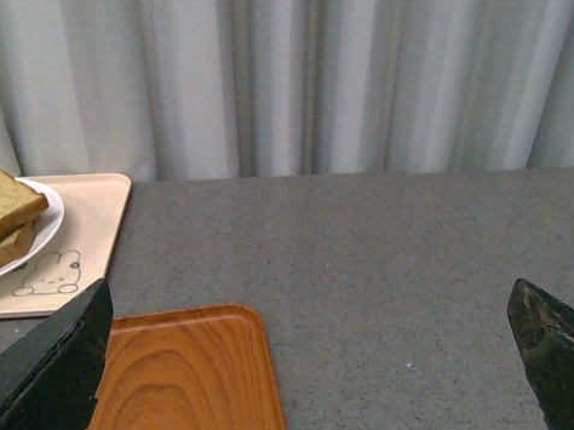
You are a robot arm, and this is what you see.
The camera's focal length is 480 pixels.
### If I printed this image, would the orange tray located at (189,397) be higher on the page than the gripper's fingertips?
no

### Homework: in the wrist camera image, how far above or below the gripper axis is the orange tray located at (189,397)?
down 11.1 inches

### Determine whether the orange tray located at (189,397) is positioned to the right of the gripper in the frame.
no

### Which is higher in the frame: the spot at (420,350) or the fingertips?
the fingertips

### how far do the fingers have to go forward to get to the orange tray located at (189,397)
7.0 inches

